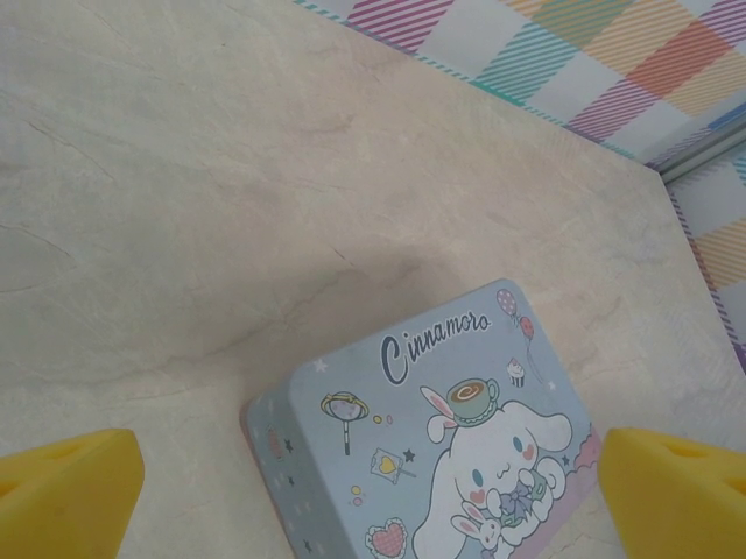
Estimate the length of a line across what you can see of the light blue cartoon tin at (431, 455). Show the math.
Physical size ≈ 18.4 cm
Endpoints: (281, 520), (575, 393)
Size in the image = √((575 − 281)² + (520 − 393)²) = 320 px
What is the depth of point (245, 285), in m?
0.277
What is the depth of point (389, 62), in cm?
45.4
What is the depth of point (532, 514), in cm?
22.5
